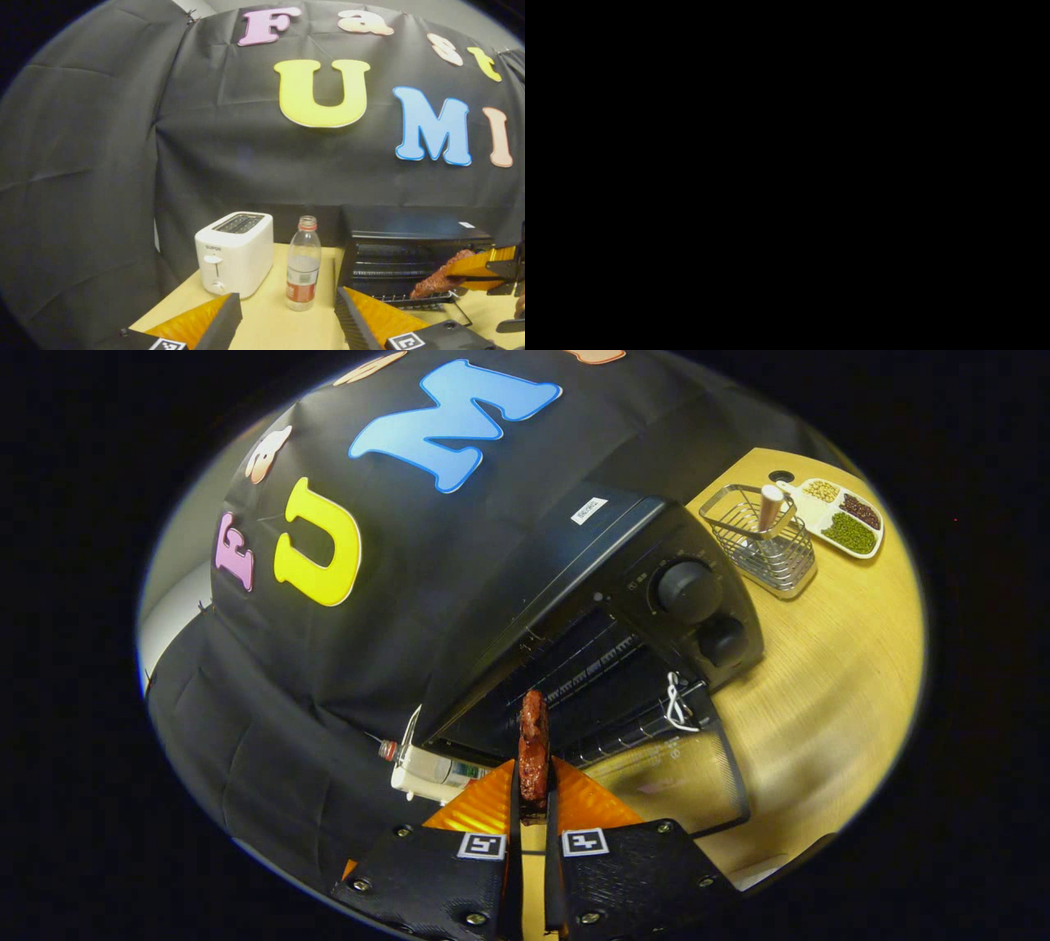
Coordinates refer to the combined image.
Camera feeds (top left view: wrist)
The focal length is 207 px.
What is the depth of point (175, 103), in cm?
67.9
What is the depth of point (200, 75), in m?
0.659
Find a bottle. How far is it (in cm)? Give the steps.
Location: (303, 263)
Edge pixels: (287, 262), (321, 264)
Span in the image = √((321 - 287)² + (264 - 262)²) = 34 px
Real span ≈ 6.4 cm
Depth = focal length · real span / span in the image = 207 · 6.4 / 34 = 39.0 cm
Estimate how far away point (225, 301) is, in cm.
12.3
